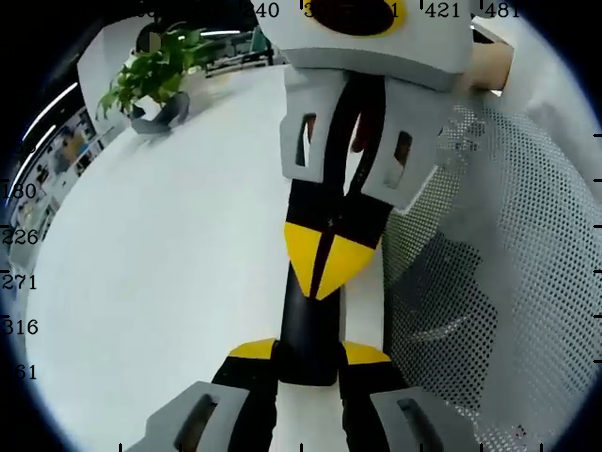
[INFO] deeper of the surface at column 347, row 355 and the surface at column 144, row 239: The surface at column 144, row 239.
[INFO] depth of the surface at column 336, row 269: 11 cm.
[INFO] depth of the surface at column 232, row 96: 45 cm.
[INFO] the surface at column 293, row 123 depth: 9 cm.
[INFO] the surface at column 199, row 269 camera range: 16 cm.
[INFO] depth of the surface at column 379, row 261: 16 cm.
